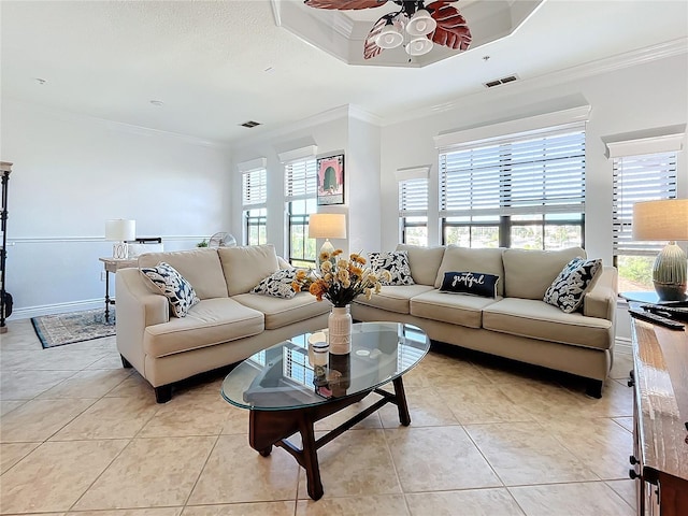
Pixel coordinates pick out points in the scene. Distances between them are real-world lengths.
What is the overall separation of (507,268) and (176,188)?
17.5 feet

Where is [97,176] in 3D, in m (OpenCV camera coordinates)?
(-3.64, -1.20, 5.08)

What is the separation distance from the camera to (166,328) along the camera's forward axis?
2.29 m

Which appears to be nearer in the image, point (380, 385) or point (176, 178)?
point (380, 385)

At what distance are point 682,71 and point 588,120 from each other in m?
0.70

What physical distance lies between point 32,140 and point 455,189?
5.54 metres

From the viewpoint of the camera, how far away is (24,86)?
394 centimetres

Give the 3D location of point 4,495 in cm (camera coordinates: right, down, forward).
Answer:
(-147, 103, 149)

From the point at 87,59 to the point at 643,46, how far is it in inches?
200

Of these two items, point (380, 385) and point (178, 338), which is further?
point (178, 338)

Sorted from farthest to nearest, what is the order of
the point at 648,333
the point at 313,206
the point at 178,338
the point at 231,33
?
the point at 313,206 > the point at 231,33 > the point at 178,338 > the point at 648,333

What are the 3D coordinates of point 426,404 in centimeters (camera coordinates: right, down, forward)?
(55, 98, 229)

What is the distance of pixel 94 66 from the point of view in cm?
343

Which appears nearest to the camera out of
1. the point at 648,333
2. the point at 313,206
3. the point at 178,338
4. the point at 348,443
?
the point at 648,333

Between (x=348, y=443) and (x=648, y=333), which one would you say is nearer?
(x=648, y=333)

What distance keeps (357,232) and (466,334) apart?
7.25 feet

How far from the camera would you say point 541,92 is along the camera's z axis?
3.65m

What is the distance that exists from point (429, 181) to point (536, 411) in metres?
3.09

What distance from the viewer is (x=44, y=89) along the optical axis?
402 centimetres

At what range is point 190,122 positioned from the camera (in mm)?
5223

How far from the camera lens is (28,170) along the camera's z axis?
177 inches

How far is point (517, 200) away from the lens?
12.7 ft

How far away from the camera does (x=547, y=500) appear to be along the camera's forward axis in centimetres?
147
